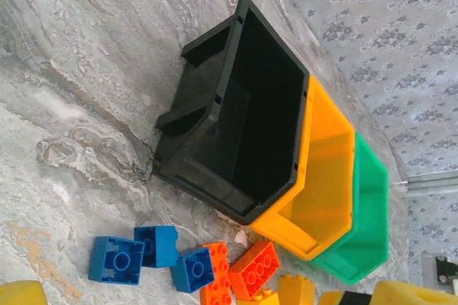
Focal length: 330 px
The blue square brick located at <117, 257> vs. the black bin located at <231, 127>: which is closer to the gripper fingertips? The blue square brick.
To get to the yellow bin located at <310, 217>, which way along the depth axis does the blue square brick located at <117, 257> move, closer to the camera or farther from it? Farther.
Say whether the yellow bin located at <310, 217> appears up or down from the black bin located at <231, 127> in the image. Down.
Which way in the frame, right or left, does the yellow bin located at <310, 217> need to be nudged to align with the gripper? Left.
